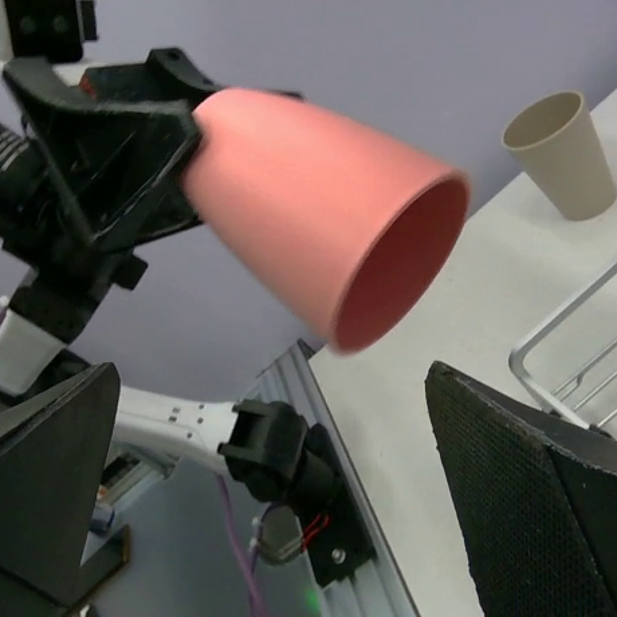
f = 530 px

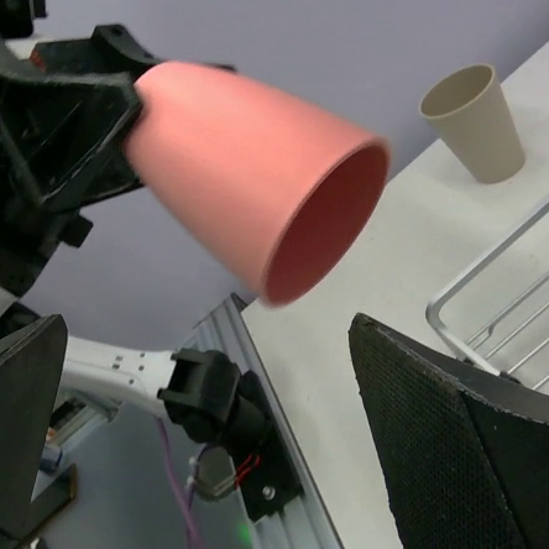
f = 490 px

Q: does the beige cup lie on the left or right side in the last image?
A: right
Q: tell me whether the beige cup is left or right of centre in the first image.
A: right
